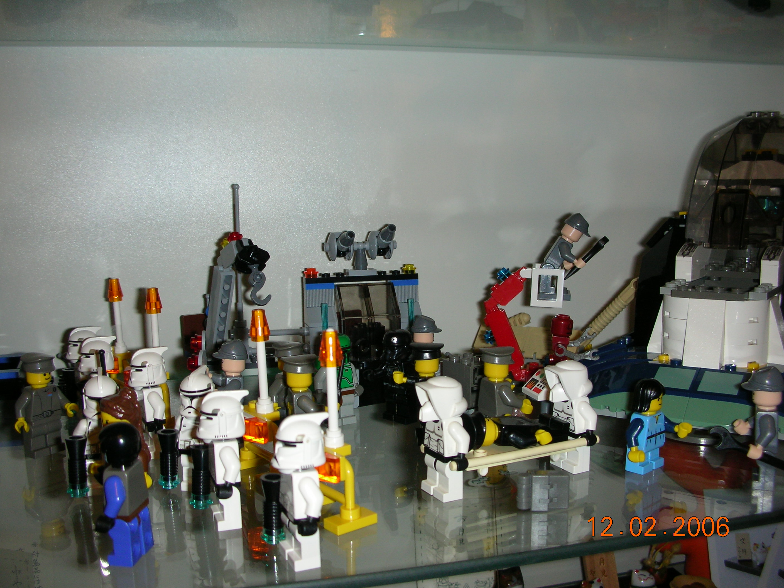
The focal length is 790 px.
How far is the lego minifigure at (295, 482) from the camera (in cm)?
22.8
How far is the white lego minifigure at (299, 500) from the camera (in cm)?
22.8
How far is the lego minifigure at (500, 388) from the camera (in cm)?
34.4
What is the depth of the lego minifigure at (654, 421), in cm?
31.0
